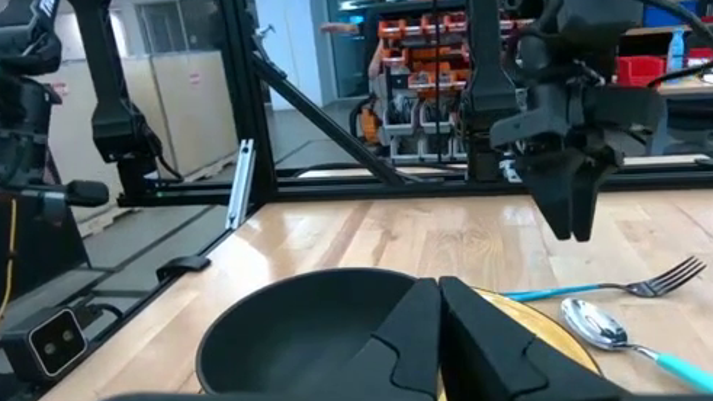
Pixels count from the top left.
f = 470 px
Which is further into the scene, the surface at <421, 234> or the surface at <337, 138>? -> The surface at <337, 138> is further away.
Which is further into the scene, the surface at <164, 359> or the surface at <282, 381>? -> The surface at <164, 359> is further away.
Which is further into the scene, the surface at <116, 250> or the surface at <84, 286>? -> The surface at <116, 250> is further away.
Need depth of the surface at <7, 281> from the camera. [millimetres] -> Roughly 2213 millimeters.
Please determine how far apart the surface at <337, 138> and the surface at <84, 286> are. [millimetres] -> Approximately 2301 millimeters.
